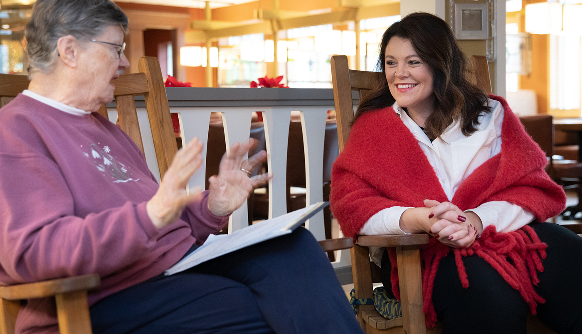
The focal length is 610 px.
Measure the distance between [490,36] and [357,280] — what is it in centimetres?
172

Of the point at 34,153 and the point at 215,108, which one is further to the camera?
the point at 215,108

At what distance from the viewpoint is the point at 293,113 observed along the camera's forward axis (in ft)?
13.9

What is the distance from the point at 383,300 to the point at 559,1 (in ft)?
26.4

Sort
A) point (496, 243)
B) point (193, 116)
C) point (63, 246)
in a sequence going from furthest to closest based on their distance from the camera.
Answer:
point (193, 116) → point (496, 243) → point (63, 246)

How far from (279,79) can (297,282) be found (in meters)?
2.24

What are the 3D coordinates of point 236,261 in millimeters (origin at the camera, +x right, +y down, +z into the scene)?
(-113, 196, 1266)

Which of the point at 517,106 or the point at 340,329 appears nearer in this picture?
the point at 340,329

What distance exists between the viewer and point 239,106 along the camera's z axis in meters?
1.91

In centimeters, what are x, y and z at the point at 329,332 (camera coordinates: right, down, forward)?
(7, 30, 112)

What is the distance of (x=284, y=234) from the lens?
1195 mm

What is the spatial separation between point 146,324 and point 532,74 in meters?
9.15

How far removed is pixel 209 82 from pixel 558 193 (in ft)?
38.1

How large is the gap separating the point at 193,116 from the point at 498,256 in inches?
37.4

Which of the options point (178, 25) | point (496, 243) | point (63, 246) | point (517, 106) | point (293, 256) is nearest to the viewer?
point (63, 246)

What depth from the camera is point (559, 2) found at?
27.7ft

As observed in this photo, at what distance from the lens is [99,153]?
1262 millimetres

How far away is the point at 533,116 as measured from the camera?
4414 millimetres

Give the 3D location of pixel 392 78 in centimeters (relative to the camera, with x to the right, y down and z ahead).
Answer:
(29, -25, 174)

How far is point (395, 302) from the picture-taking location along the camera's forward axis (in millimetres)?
1560

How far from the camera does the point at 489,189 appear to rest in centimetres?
162

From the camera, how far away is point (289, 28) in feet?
33.5
